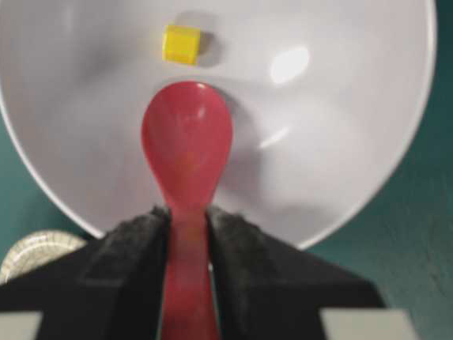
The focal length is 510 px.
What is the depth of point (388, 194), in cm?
23.8
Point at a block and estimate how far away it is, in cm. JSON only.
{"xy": [181, 43], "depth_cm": 22.4}
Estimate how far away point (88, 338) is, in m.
0.07
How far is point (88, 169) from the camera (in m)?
0.21
